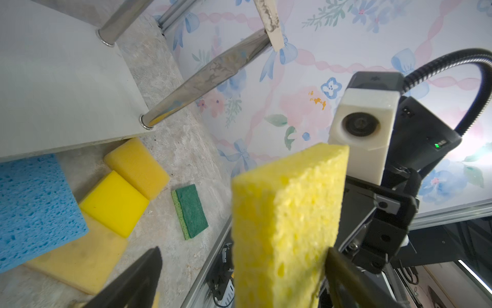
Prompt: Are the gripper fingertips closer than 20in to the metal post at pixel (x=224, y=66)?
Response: yes

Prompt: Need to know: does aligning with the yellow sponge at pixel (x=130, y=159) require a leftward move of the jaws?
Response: yes

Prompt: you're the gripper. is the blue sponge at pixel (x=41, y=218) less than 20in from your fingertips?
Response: yes

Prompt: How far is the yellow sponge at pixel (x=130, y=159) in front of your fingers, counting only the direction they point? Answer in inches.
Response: 9.2in

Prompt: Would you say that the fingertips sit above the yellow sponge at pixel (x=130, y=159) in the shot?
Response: no

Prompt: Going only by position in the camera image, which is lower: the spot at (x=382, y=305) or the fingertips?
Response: the spot at (x=382, y=305)

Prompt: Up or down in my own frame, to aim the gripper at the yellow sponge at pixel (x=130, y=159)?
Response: down

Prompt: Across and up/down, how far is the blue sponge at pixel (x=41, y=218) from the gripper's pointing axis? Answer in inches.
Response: left 9.0in, down 2.3in

